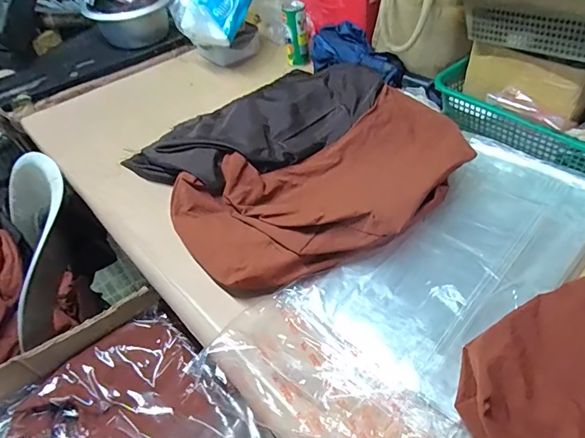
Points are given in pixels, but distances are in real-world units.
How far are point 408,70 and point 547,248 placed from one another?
51.3cm

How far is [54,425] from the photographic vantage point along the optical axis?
66.6cm

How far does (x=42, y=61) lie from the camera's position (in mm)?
1225

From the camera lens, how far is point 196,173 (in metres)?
0.635

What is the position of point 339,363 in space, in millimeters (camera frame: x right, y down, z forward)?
(52, 160, 449)

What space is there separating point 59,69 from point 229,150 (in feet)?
2.568

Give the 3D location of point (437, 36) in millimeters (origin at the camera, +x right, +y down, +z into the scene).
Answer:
(279, -347, 790)

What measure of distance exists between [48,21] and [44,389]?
101.9 centimetres

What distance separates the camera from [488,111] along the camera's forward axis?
700 mm

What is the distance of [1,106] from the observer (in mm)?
1096

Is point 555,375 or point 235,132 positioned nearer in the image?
point 555,375

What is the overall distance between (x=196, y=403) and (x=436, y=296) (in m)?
0.418

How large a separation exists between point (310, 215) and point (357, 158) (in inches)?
6.50

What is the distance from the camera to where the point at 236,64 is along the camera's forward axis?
3.440 ft

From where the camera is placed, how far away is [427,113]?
2.151ft

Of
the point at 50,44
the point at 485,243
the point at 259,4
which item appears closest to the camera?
the point at 485,243

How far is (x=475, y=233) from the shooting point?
21.71 inches

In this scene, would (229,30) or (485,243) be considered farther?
(229,30)

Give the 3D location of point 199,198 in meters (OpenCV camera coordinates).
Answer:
(-0.131, -0.028, 0.614)

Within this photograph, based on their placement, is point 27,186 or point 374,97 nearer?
point 374,97

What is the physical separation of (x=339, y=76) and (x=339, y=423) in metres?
0.568

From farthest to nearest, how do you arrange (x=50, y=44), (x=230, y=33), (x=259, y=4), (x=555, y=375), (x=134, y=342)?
(x=50, y=44), (x=259, y=4), (x=230, y=33), (x=134, y=342), (x=555, y=375)

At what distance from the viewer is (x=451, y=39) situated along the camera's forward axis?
2.602 feet
